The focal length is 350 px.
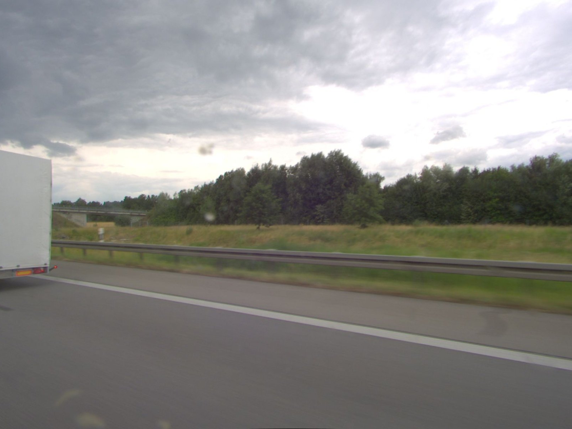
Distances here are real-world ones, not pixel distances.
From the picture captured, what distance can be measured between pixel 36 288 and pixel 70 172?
2.67 meters

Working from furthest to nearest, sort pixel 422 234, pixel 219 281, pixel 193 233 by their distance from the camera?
1. pixel 193 233
2. pixel 422 234
3. pixel 219 281

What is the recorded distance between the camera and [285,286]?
831cm

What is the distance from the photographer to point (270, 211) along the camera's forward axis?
1922 inches

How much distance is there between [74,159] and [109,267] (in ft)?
16.6

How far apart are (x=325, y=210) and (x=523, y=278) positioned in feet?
209

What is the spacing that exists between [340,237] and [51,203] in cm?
3431

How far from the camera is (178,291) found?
25.2 ft

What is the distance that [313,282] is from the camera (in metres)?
8.41

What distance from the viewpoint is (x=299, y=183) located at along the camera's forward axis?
73971 millimetres

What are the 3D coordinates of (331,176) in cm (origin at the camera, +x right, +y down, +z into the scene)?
(922, -726, 7048)

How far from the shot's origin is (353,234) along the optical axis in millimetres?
40281

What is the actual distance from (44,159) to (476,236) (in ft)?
134

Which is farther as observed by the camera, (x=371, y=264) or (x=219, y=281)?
(x=219, y=281)

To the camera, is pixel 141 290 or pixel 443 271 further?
pixel 141 290

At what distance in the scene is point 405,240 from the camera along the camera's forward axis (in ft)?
127

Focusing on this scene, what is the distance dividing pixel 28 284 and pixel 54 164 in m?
3.03

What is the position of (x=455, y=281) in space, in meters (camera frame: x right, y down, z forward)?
(4.98, 1.89, 10.15)

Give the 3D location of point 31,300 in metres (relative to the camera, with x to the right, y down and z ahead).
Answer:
(-4.97, 1.62, 6.91)

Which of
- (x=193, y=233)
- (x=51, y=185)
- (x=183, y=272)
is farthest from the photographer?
(x=193, y=233)

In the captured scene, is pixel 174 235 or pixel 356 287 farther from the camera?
pixel 174 235

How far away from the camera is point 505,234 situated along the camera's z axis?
38.4m

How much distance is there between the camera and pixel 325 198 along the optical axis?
7064 cm
